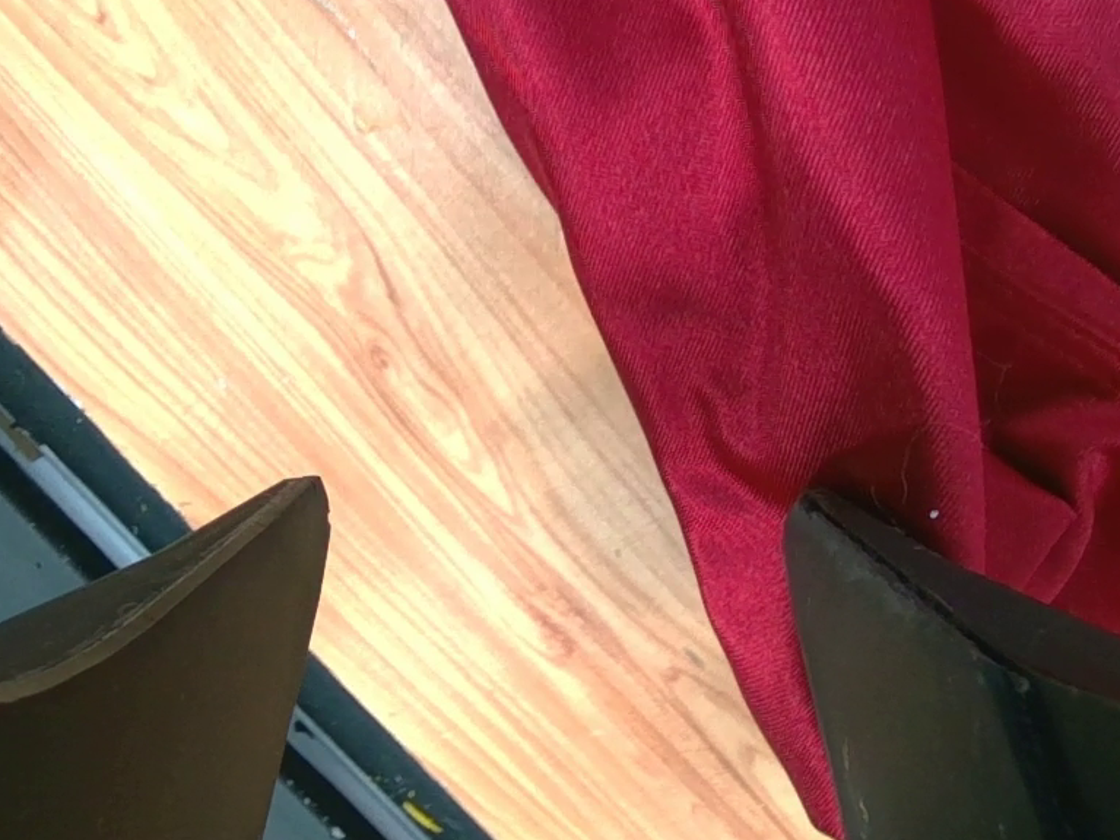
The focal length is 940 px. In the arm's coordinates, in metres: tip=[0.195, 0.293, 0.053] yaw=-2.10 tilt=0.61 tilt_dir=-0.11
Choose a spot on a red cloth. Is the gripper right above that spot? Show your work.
Red cloth: at (1014, 148)
Going straight down, the gripper lands at: (613, 418)
Offset right in the picture ≈ 0.065 m
Offset up in the picture ≈ 0.053 m
Picture right, in the arm's axes = (cos(yaw), sin(yaw)) = (cos(-2.10), sin(-2.10)) = (-0.505, -0.863)
Picture up, in the arm's axes = (-sin(yaw), cos(yaw)) = (0.863, -0.505)
Move = offset right × picture right + offset up × picture up = 0.065 × (-0.505, -0.863) + 0.053 × (0.863, -0.505) = (0.013, -0.083) m
New position = tip + move = (0.195, 0.293) + (0.013, -0.083) = (0.208, 0.210) m
Distance to move = √(0.013² + (-0.083)²) = 0.084 m
Lined up (within 0.02 m)? 0.084 ≥ 0.02, so no
